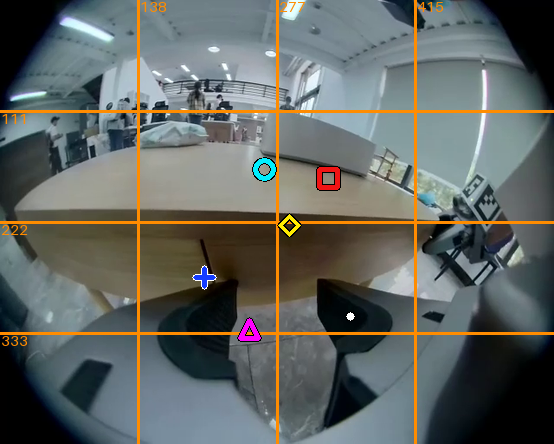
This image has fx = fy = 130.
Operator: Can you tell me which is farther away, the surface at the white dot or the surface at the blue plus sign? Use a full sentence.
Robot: Of the surface at the white dot and the surface at the blue plus sign, the more remote from the camera is the surface at the blue plus sign.
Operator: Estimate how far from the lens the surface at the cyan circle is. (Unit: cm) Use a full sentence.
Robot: Measured from the camera, the surface at the cyan circle is 13.7 cm away.
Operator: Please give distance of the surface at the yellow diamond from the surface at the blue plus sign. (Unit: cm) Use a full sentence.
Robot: The direct distance between the surface at the yellow diamond and the surface at the blue plus sign works out to 8.2 cm.
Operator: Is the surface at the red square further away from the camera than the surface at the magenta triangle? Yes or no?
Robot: No
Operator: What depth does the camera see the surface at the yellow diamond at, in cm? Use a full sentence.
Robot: From where the picture was taken, the surface at the yellow diamond is about 6.3 cm away.
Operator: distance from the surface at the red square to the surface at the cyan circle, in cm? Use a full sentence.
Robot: From the surface at the red square to the surface at the cyan circle it is 8.0 cm.
